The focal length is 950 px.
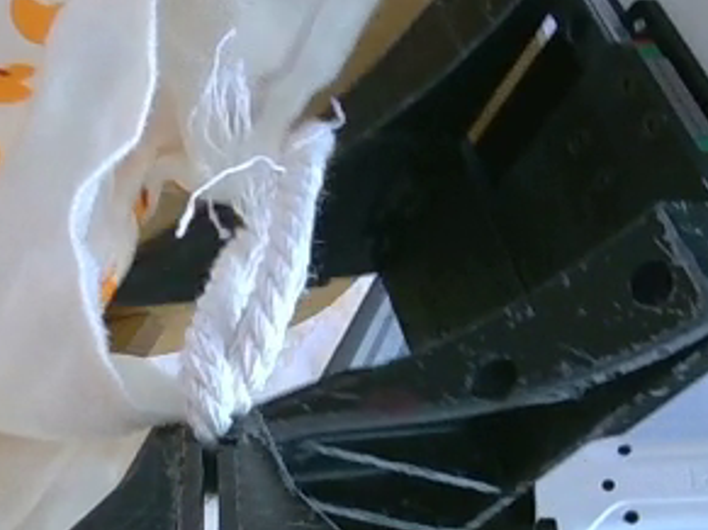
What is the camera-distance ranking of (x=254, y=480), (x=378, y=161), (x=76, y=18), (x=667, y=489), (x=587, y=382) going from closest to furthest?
1. (x=254, y=480)
2. (x=76, y=18)
3. (x=587, y=382)
4. (x=378, y=161)
5. (x=667, y=489)

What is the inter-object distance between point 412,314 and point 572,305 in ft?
0.25

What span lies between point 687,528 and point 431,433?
354 millimetres

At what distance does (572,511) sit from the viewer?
518 mm

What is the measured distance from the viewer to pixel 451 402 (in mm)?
182

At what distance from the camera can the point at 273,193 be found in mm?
151

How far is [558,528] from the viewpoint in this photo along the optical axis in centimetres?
51.6

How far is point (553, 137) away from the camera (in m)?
0.20

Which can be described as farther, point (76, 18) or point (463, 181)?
point (463, 181)

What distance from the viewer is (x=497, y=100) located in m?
0.21

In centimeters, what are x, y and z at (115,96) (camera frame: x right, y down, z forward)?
(-3.6, -2.5, 13.9)

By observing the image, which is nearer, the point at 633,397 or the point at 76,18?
the point at 76,18

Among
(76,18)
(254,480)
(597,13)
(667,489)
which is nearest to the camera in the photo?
(254,480)

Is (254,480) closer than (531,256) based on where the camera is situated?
Yes

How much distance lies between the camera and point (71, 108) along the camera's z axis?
14.2 centimetres

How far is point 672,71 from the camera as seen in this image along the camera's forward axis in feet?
0.61

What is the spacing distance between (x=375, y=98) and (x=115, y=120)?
0.08 meters

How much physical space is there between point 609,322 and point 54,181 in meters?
0.09

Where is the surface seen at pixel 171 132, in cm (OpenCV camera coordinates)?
(-3.0, -2.2, 15.3)

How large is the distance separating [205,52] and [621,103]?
0.08 metres

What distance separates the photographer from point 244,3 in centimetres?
14.9

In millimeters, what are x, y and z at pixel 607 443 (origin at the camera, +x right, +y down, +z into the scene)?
(134, 97, 535)

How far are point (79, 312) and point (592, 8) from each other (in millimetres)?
117
